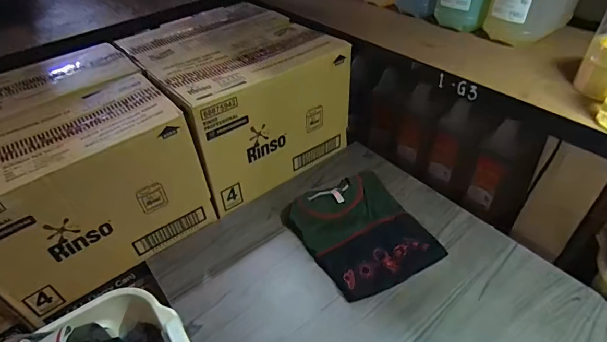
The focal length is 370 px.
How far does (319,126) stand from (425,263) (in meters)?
0.39

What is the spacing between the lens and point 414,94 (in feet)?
3.44

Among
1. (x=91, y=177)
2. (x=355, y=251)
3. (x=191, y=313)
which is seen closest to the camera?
(x=91, y=177)

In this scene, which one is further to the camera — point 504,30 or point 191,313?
point 504,30

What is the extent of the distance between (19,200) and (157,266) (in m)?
0.29

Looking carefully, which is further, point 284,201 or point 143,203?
point 284,201

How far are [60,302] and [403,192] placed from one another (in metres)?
0.74

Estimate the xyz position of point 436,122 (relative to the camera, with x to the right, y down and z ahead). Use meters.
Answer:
(0.361, -0.132, 1.031)

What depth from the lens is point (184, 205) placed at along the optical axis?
748mm

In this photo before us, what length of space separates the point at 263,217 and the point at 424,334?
0.39m

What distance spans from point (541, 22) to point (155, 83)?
77.0cm

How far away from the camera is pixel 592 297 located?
2.170ft

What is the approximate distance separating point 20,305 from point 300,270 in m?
0.50

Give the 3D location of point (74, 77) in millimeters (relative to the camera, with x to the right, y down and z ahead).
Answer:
(-506, -207, 809)

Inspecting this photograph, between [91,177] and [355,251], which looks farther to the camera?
[355,251]

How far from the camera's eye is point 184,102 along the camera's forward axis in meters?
0.66

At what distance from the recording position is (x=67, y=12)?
112.8 cm

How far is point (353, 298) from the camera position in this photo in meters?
0.68

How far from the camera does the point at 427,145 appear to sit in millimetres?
1097

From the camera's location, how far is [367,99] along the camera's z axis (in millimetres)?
1193

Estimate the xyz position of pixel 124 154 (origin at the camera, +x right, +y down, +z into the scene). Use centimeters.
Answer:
(-29.6, -2.7, 60.5)

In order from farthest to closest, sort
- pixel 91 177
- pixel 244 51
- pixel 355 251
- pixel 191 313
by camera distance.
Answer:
pixel 244 51
pixel 355 251
pixel 191 313
pixel 91 177

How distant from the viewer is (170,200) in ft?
2.35
